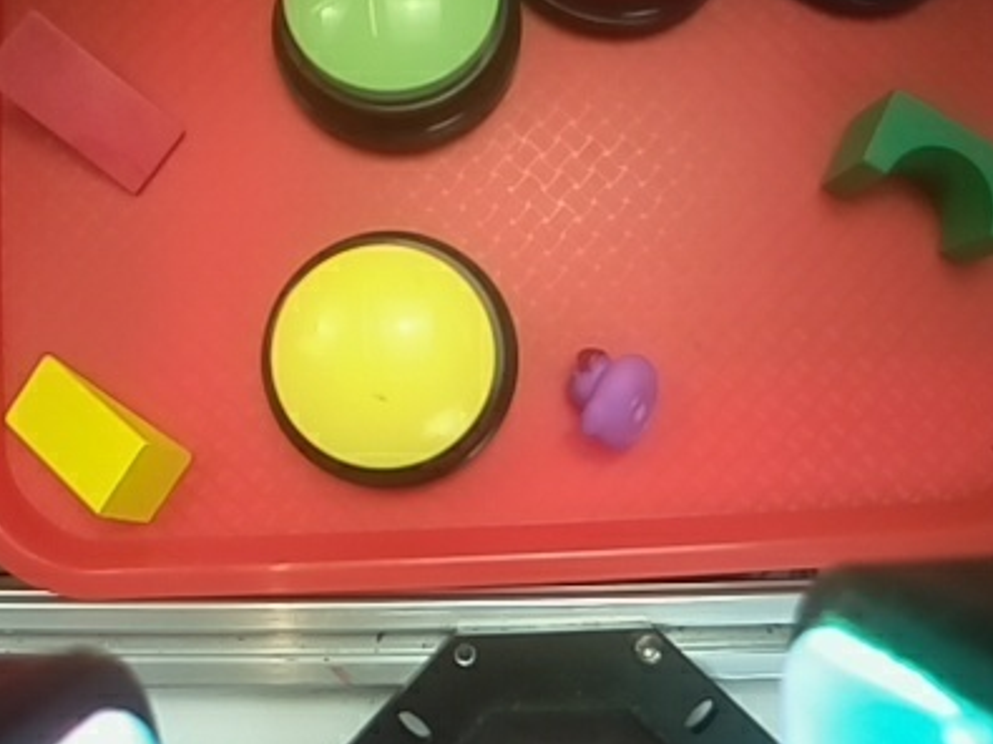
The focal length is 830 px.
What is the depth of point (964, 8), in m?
0.301
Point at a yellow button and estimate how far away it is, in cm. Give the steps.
Position in the image: (388, 348)
Edges: (389, 235), (389, 481)
Span in the image = 481 - 235 = 246 px
True span ≈ 7.8 cm
Distance from the camera = focal length × true span / span in the image = 830 × 7.8 / 246 = 26.3 cm
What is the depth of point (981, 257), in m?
0.297
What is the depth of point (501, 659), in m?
0.279
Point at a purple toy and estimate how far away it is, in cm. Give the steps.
Position in the image: (612, 390)
Edges: (571, 384), (652, 411)
Span in the image = √((652 - 571)² + (411 - 384)²) = 85 px
True span ≈ 2.9 cm
Distance from the camera = focal length × true span / span in the image = 830 × 2.9 / 85 = 28.3 cm
